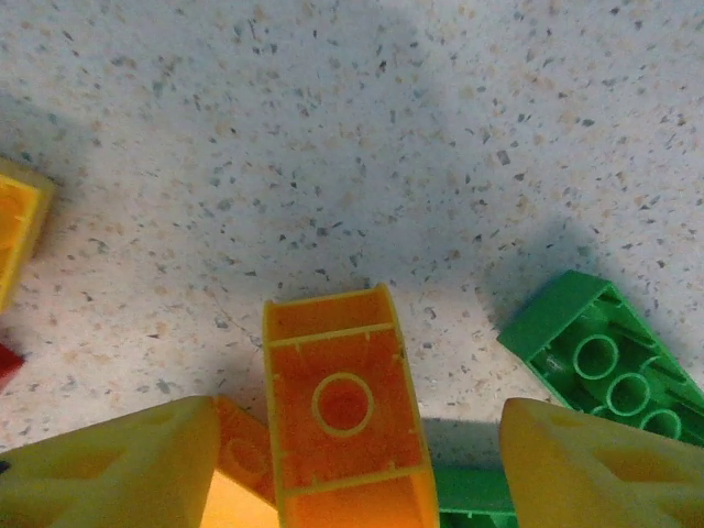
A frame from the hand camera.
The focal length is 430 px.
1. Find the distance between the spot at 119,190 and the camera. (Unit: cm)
11.9
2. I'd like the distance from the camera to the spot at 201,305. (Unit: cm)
12.7
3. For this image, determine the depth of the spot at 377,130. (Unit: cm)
12.4
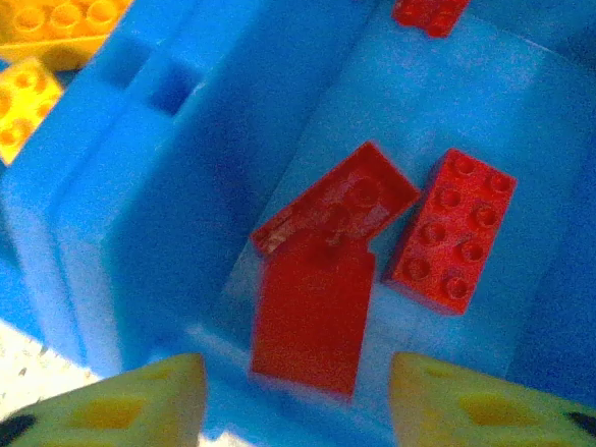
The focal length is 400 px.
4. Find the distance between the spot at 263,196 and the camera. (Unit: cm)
16.5
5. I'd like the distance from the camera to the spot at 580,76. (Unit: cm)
20.5
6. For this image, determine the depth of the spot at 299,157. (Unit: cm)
18.7
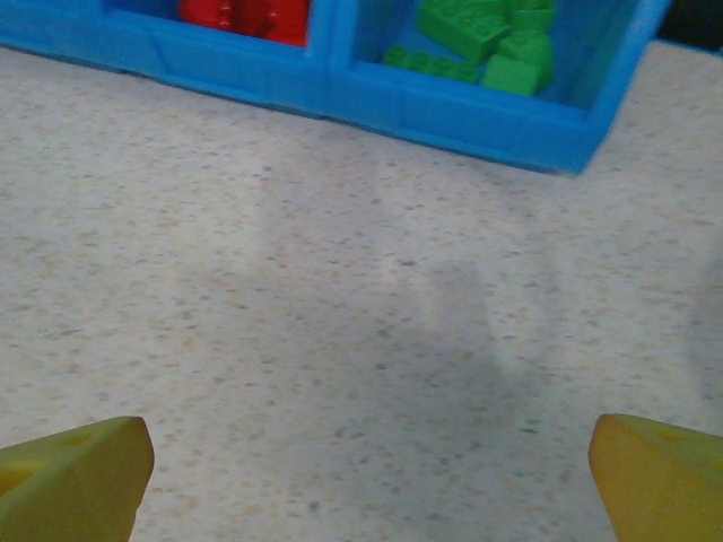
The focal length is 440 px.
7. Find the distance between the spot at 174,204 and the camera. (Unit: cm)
26.1
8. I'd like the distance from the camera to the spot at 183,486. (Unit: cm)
18.6
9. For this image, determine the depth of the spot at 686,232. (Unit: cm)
26.2
